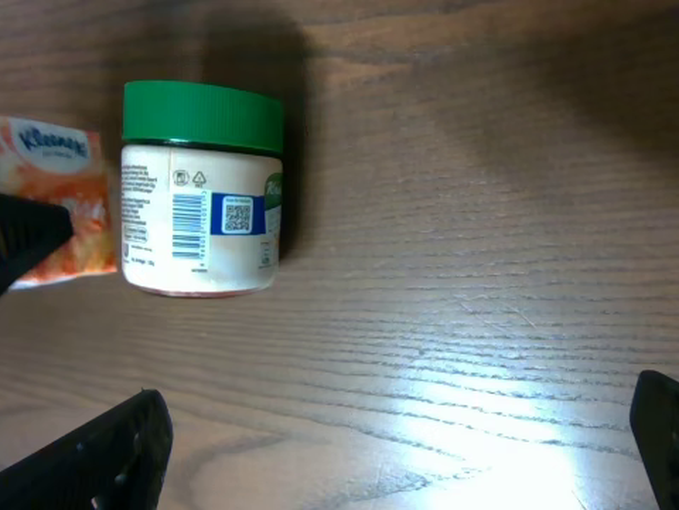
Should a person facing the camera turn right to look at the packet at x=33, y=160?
Yes

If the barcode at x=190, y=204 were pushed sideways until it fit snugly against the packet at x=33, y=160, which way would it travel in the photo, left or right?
Left

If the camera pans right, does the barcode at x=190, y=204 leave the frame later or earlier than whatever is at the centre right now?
Earlier

